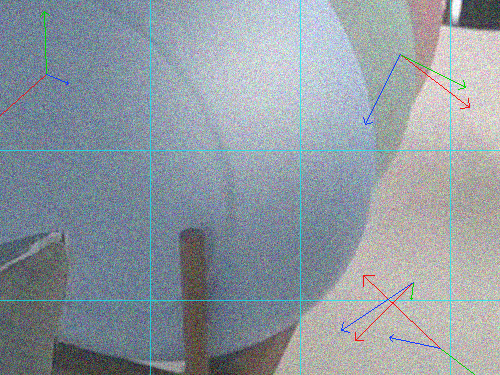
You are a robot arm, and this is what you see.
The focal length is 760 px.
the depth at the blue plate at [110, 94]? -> 20.8 cm
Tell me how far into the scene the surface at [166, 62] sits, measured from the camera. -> 19.4 cm
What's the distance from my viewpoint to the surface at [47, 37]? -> 20.4 cm
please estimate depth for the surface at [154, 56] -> 19.4 cm
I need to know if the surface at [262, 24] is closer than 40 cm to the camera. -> yep
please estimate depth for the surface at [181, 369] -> 29.5 cm
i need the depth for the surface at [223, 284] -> 23.3 cm
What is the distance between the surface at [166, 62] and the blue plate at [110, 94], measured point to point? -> 2.2 cm
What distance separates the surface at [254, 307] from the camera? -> 23.8 cm
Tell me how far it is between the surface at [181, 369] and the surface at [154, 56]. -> 14.5 cm
